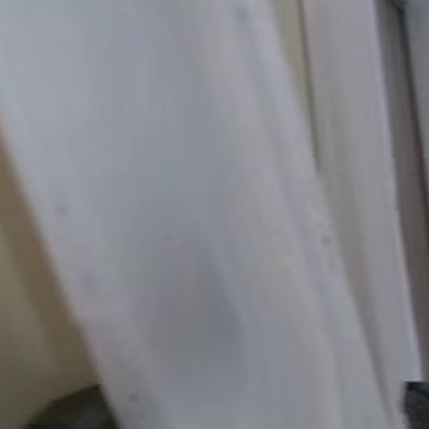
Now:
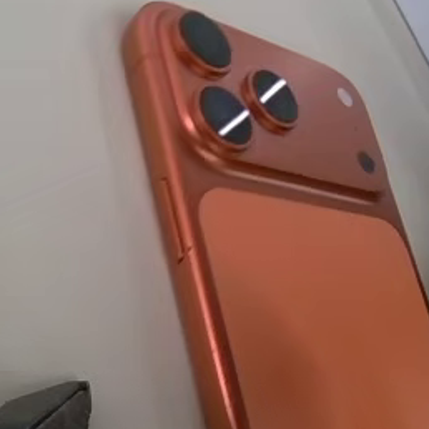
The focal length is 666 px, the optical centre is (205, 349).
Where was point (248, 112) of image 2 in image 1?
out of view
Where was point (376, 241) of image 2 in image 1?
out of view
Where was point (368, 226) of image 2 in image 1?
out of view
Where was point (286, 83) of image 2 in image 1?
out of view
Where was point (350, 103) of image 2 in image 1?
out of view
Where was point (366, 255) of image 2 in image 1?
out of view
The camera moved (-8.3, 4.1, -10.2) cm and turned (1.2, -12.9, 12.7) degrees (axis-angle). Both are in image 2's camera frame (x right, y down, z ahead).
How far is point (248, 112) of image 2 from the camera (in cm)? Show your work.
Match in image 1: out of view, so can't triangulate
Depth ≈ 14.1 cm
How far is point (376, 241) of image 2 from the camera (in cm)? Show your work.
Match in image 1: out of view, so can't triangulate
Depth ≈ 16.2 cm
